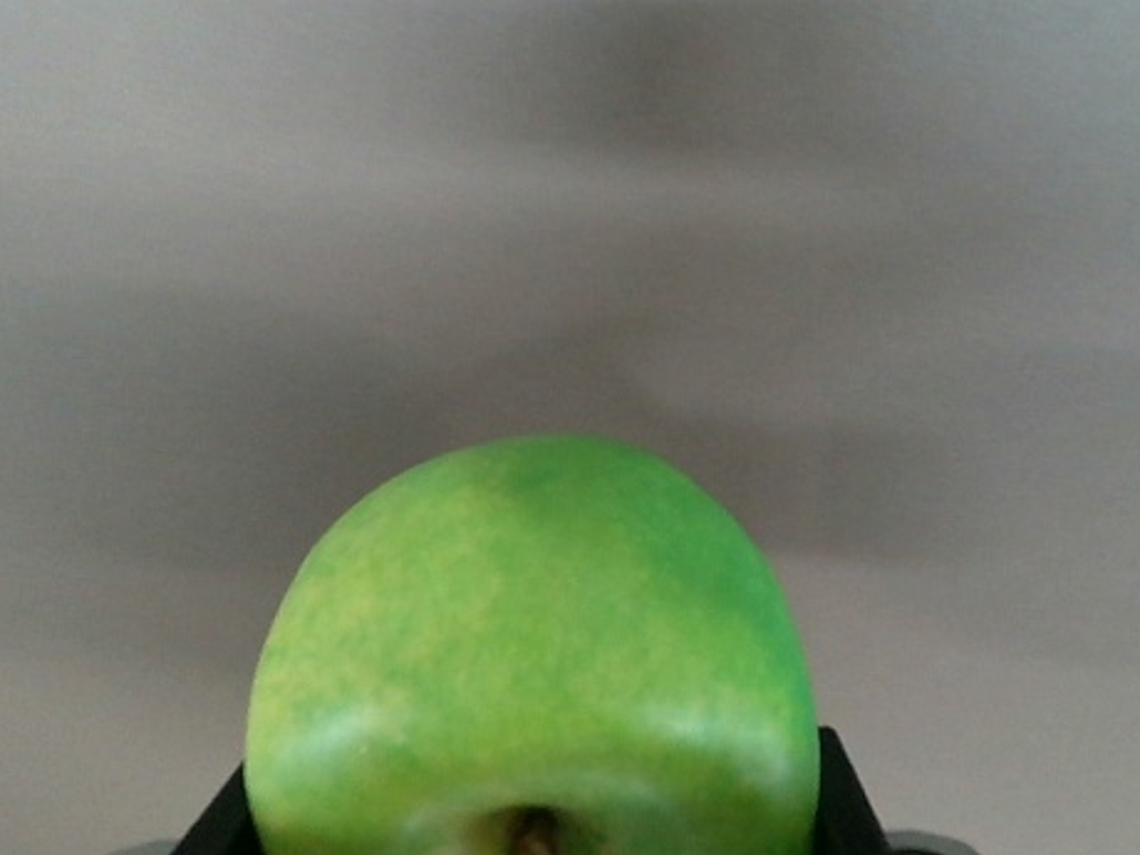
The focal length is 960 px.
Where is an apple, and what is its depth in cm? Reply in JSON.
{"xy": [534, 752], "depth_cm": 10.5}
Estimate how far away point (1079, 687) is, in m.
0.24
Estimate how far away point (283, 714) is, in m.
0.11
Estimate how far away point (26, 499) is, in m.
0.28
